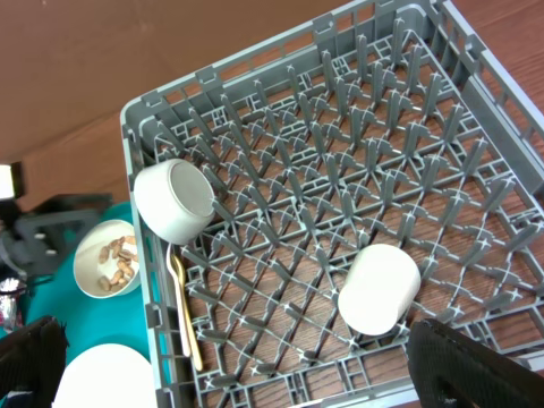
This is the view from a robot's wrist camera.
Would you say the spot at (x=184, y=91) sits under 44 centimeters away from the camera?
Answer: No.
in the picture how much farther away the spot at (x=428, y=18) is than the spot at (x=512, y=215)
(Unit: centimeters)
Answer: 8.9
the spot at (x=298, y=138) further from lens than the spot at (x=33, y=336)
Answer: Yes.
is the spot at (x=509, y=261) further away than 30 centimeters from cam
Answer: Yes.
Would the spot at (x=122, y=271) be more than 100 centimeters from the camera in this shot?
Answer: No.
